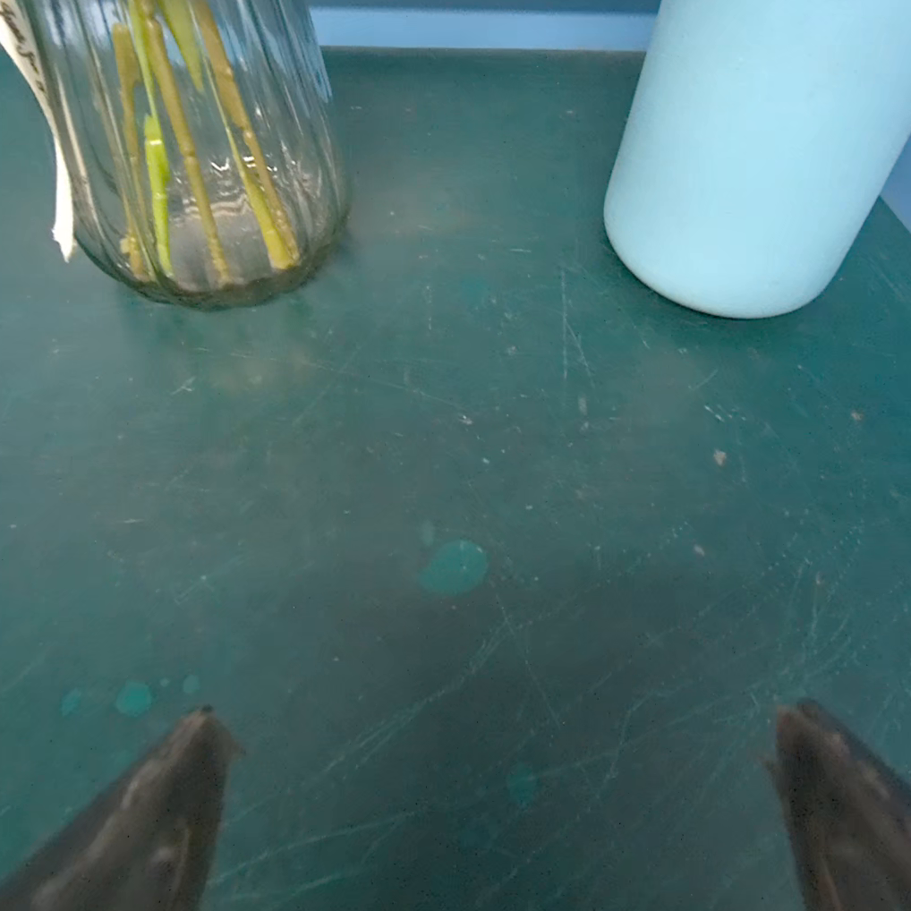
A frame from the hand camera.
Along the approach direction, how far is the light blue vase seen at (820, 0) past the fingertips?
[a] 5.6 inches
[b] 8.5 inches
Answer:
[a] 5.6 inches
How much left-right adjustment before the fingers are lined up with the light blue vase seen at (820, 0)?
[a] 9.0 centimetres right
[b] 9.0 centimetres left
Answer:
[a] 9.0 centimetres right
